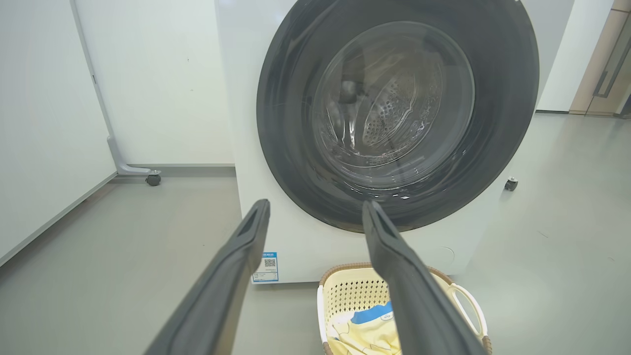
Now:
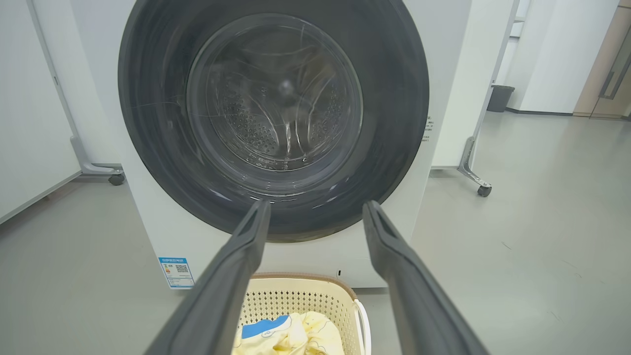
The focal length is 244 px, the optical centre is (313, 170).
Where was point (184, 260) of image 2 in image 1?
[274, 254]
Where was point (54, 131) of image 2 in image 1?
[93, 131]
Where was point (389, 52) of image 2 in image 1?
[510, 58]
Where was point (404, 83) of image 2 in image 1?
[518, 86]
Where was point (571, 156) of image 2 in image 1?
[577, 152]
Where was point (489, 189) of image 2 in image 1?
[515, 184]
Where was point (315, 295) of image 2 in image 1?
hidden
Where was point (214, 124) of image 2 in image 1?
[327, 122]
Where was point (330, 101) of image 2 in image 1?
[436, 101]
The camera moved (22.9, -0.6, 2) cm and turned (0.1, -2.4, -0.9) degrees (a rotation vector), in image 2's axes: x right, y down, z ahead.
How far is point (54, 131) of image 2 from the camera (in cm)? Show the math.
In image 1: (93, 131)
Lens distortion: too large to triangulate
Depth: about 93.0 cm
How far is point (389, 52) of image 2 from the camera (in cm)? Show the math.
In image 1: (510, 58)
Lens distortion: too large to triangulate
Depth: about 34.6 cm
